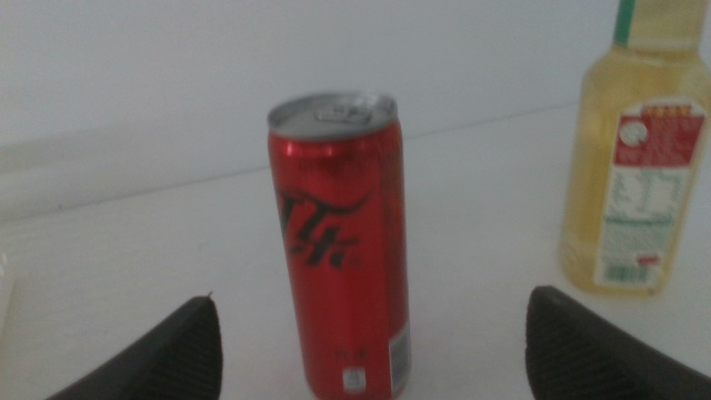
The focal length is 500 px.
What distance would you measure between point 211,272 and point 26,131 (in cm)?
22.0

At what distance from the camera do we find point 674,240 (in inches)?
11.29

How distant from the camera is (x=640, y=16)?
251 mm

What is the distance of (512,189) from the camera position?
1.467ft

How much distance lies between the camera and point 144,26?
1.383 feet

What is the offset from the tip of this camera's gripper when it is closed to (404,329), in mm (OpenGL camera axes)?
(19, -30, -119)

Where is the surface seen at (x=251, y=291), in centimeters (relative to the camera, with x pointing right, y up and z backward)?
(-7.0, -6.2, -34.3)

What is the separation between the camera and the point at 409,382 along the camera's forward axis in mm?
270

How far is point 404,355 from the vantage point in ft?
0.815

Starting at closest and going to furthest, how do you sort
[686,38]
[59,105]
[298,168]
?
[298,168] < [686,38] < [59,105]

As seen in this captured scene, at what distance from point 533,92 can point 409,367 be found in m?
0.423

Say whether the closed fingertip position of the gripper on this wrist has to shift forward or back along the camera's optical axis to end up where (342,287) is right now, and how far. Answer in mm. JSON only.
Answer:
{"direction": "forward", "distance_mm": 80}

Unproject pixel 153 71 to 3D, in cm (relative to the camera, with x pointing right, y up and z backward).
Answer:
(-17.5, 11.2, -44.1)

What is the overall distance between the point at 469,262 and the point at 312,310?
0.574 ft

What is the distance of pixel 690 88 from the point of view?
243mm

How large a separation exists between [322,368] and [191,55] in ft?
1.062

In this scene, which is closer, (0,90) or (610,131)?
(610,131)

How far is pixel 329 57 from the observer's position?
485mm

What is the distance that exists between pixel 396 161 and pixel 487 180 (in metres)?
0.293

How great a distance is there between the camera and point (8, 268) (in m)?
0.384

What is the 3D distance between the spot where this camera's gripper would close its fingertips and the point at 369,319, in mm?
94

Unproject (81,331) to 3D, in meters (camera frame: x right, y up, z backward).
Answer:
(-0.172, -0.083, -0.318)

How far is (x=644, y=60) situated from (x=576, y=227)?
10.4cm

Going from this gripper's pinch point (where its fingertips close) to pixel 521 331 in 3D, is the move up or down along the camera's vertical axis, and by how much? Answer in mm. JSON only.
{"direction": "down", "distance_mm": 47}

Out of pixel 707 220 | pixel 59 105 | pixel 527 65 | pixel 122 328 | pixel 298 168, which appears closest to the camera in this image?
pixel 298 168

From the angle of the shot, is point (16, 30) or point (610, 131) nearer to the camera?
point (610, 131)
